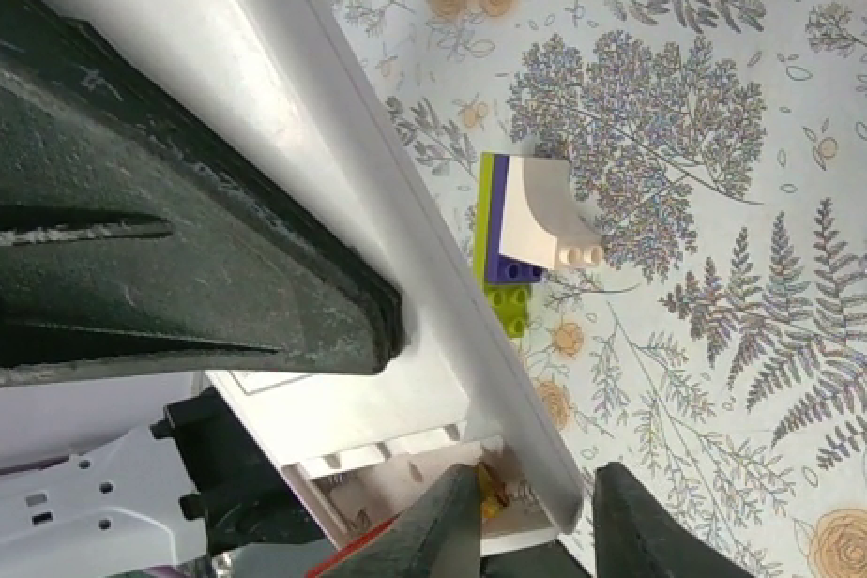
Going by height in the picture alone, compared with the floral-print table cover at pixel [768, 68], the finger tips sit lower.
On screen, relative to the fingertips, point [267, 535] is lower.
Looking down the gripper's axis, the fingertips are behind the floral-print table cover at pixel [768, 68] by 8.6 in.
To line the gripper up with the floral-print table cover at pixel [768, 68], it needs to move 3.6 in right.
